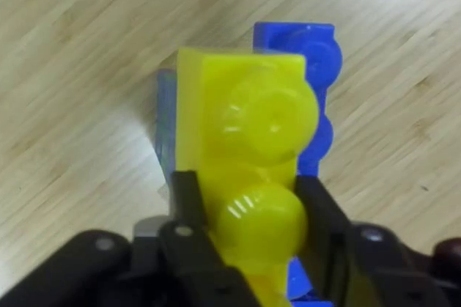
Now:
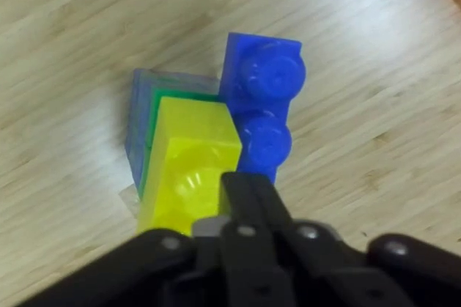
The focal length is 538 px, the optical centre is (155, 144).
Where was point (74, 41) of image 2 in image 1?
[83, 45]
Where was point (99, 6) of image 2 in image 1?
[101, 5]
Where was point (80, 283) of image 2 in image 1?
on the gripper
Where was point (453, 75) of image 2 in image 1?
out of view
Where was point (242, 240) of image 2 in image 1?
on the gripper
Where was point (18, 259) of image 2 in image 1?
hidden
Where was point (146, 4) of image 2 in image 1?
out of view
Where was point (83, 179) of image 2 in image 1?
[119, 184]
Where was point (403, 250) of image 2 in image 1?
on the gripper
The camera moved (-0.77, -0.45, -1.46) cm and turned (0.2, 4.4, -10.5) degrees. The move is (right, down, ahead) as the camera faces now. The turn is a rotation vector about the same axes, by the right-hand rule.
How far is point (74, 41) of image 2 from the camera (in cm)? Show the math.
In image 1: (83, 45)
Lens distortion: small
Corrected for the turn = (83, 45) rotated by (-0.2, -4.4, 10.5) degrees = (60, 30)
Shift in x = 60 - 74 = -14 px
Pixels from centre = 60 - 155 = -95 px
Depth = (focal length × move right - pixels from centre × move ahead) / shift = (538 × (-0.77) - (-95) × (-1.46)) / (-14) = (-414.26 - 138.7) / (-14) = -552.96 / (-14) = 39.5 cm
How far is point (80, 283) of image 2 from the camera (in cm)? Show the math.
In image 1: it moves with the camera, so can't triangulate
Estimated depth ≈ 10.4 cm
